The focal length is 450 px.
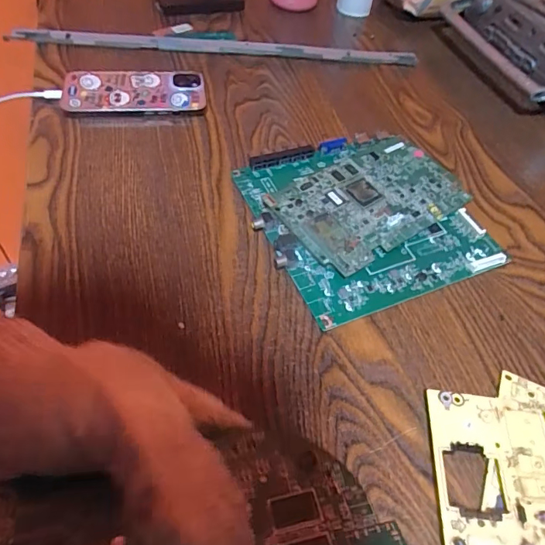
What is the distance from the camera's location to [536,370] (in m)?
0.32

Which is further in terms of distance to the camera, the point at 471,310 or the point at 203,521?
the point at 471,310

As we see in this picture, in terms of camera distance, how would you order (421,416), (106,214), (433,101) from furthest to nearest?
(433,101) → (106,214) → (421,416)

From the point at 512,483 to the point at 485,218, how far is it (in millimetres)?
225

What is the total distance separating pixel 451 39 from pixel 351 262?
1.318ft

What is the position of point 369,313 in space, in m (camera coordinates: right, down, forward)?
(0.074, 0.031, 0.339)

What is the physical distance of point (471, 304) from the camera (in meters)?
0.35

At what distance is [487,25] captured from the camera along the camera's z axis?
1.739 ft

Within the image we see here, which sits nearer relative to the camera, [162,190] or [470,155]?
[162,190]

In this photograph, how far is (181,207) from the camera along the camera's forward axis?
389 mm

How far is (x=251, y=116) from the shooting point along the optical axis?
46.2cm

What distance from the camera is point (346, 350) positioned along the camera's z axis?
32.1 cm

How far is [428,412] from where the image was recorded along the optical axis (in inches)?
11.57

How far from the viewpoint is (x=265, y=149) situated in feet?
1.40

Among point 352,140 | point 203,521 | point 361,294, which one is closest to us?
point 203,521

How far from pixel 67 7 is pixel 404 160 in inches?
22.22

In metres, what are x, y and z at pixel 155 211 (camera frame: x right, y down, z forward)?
(-0.101, -0.052, 0.385)

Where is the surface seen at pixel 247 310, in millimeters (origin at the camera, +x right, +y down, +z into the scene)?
(-19, 29, 334)

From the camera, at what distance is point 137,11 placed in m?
0.63

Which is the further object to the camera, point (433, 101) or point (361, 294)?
point (433, 101)

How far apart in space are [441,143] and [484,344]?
0.741ft

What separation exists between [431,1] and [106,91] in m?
0.41

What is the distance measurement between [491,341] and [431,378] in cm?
6.2
